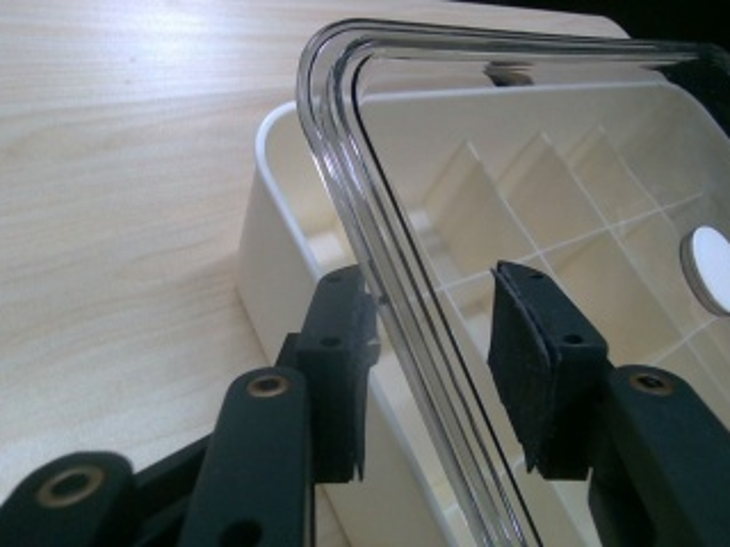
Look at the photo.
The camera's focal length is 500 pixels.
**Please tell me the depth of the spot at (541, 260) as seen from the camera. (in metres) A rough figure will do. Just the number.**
0.21

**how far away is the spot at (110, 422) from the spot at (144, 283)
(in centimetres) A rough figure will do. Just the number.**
5

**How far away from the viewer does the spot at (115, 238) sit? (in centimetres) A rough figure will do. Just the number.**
19

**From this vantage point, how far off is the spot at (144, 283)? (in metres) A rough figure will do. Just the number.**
0.19

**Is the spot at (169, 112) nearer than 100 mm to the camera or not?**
No

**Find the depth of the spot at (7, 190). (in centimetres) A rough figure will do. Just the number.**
19

